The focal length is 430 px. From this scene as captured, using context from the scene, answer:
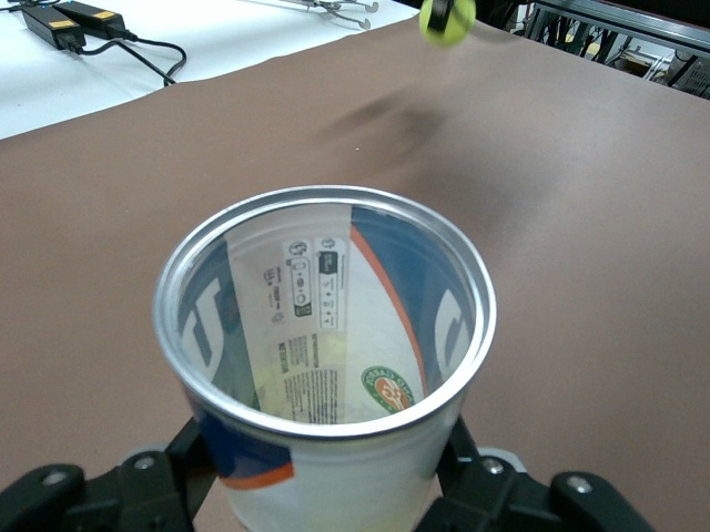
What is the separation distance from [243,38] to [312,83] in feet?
0.678

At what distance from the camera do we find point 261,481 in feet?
0.327

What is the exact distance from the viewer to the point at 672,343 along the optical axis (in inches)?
14.50

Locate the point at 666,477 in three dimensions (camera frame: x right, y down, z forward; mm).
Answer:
(206, 138, 285)

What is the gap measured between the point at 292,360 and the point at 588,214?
0.446 metres

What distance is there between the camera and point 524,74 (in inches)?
30.30

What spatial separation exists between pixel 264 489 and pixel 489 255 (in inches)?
14.04

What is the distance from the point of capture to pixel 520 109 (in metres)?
0.665

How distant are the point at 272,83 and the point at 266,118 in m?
0.104

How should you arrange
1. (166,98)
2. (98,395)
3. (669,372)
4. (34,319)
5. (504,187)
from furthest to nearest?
1. (166,98)
2. (504,187)
3. (669,372)
4. (34,319)
5. (98,395)

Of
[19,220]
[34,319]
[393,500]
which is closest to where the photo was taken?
[393,500]

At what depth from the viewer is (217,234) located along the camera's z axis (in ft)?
0.381

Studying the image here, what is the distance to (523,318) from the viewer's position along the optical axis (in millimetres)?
368

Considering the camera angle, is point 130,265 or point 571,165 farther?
point 571,165

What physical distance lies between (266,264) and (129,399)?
21.0 cm

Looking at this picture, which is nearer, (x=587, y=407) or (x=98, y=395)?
(x=98, y=395)

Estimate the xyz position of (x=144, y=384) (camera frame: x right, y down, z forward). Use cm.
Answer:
(-14.3, 7.6, 28.7)

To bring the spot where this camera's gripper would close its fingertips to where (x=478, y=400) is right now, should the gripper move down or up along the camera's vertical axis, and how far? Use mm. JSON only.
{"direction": "down", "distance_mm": 31}

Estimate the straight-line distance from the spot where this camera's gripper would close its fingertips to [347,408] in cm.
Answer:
2.2

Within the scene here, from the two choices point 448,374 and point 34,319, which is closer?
point 448,374

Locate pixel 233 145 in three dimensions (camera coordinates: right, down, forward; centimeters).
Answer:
(-14.5, -14.6, 49.9)

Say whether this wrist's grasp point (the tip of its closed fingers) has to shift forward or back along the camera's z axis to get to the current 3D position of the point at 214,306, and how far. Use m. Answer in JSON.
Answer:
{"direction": "back", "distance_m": 0.041}

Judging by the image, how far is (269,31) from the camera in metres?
0.779

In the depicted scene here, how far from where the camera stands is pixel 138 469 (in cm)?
10.7

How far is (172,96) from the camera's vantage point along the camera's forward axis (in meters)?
0.561

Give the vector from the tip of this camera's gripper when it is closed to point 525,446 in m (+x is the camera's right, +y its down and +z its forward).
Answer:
(0.123, 0.056, 0.124)

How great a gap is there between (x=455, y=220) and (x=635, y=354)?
0.202 meters
